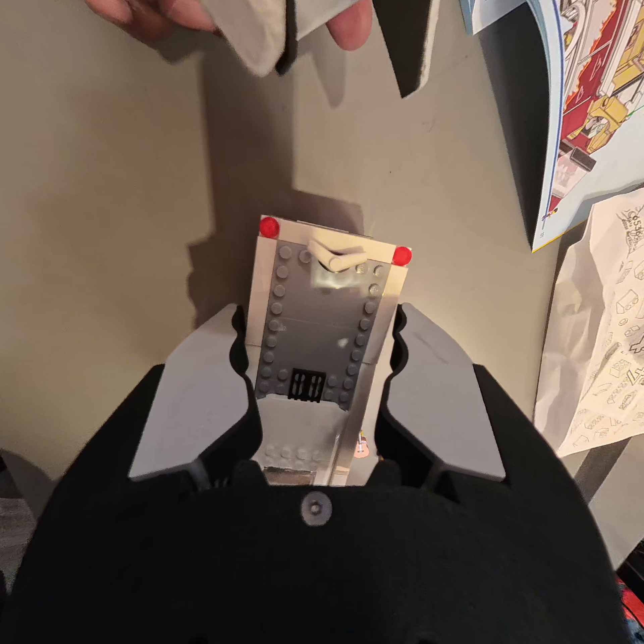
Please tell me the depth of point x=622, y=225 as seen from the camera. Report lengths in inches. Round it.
7
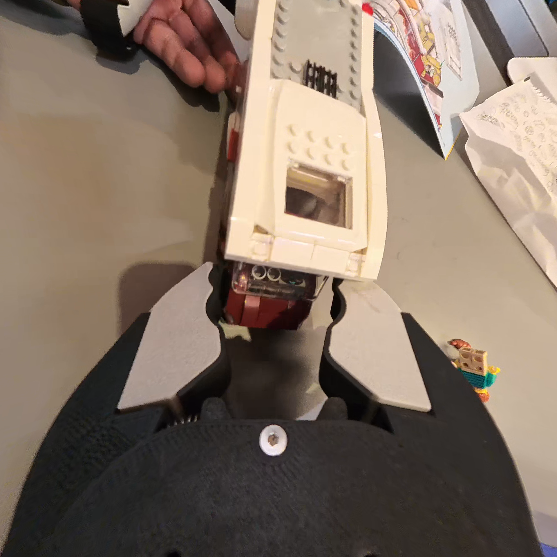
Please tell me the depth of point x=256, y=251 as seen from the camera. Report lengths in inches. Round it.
3
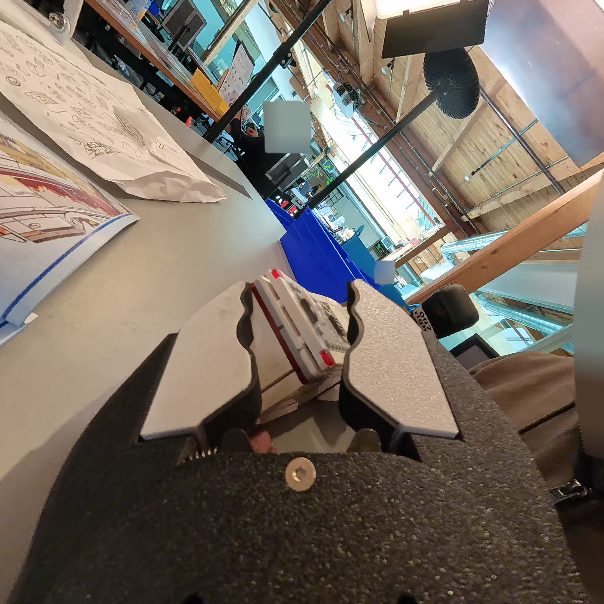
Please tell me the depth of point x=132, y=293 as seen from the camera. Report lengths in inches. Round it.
7
